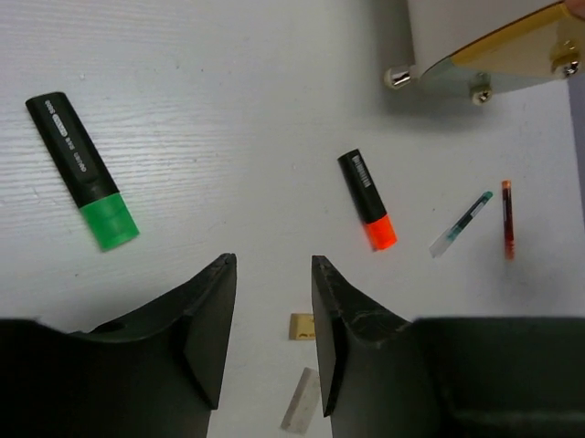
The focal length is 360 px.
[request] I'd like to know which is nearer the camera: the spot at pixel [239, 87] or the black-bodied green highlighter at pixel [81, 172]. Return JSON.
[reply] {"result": "black-bodied green highlighter at pixel [81, 172]"}
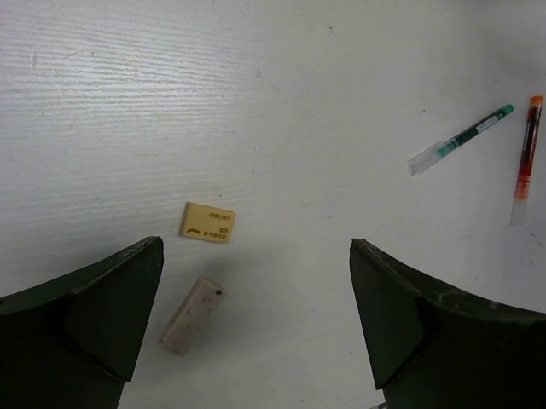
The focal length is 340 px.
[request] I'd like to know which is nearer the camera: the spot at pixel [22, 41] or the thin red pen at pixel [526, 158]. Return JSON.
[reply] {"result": "spot at pixel [22, 41]"}
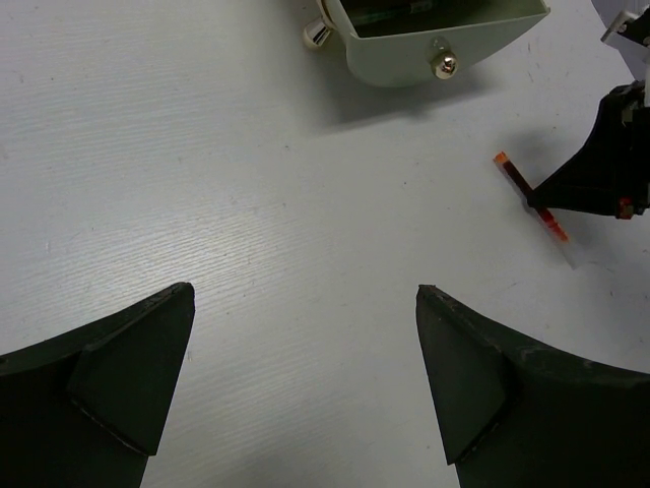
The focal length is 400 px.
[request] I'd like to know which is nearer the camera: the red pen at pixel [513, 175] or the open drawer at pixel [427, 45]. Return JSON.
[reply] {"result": "open drawer"}
